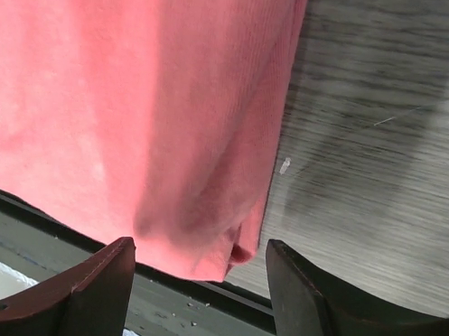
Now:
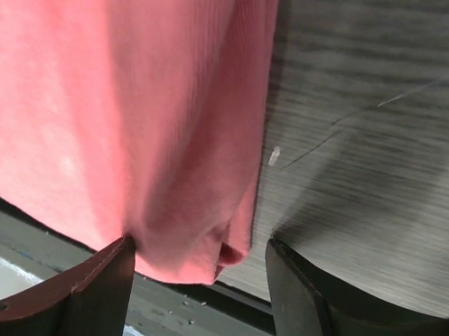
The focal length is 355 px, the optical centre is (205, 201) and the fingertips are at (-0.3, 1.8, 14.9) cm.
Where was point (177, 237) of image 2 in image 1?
[202, 235]
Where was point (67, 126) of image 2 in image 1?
[105, 136]
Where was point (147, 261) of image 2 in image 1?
[165, 258]
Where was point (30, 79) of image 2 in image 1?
[76, 94]
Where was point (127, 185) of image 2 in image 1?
[147, 192]
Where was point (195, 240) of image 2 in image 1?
[215, 239]
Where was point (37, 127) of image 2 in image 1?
[76, 136]
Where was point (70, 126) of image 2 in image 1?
[108, 135]
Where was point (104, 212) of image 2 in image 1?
[129, 214]
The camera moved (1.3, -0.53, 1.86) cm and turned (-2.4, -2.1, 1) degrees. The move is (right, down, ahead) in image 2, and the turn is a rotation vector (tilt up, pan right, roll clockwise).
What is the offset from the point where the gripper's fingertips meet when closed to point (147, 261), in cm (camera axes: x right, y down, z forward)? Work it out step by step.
In image 1: (165, 258)
Lens distortion: small
Corrected for the turn = (165, 258) rotated by (2.4, 2.1, -1) degrees = (179, 243)
Parallax in x = 179 - 147 = 32 px
Pixels from centre = 179 - 205 = -26 px
Depth = (focal length * move right - pixels from centre * move ahead) / parallax = (355 * 1.3 - (-26) * 1.86) / 32 = (461.5 - (-48.36)) / 32 = 509.86 / 32 = 15.9 cm
Right of the camera = (x - centre x) * depth / focal length = (147 - 205) * 15.9 / 355 = -2.6 cm
Down from the camera = (y - centre y) * depth / focal length = (261 - 201) * 15.9 / 355 = 2.7 cm
From the fingertips = (right, down, depth) - fingertips = (-2.6, 2.7, 15.9) - (-0.3, 1.8, 14.9) = (-2.3, 0.9, 1.0) cm
Is that point where the fingertips would close? maybe
